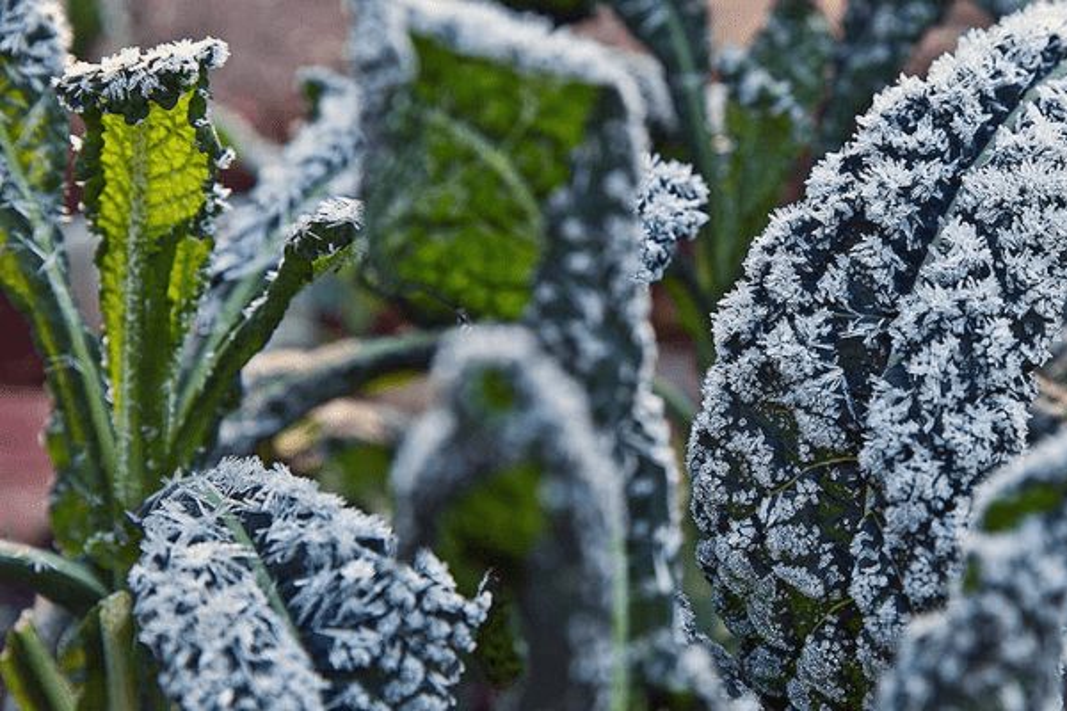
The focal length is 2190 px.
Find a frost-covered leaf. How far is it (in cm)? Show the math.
Location: (148, 228)
Opposite edges: (134, 505), (152, 50)
Size in the image = sqrt((152 - 134)^2 + (505 - 50)^2) = 455 px
Actual size ≈ 13.0 cm
Distance = focal length * actual size / size in the image = 2190 * 13.0 / 455 = 62.6 cm
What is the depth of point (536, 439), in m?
0.45
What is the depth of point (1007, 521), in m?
0.47
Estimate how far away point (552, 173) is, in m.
0.47
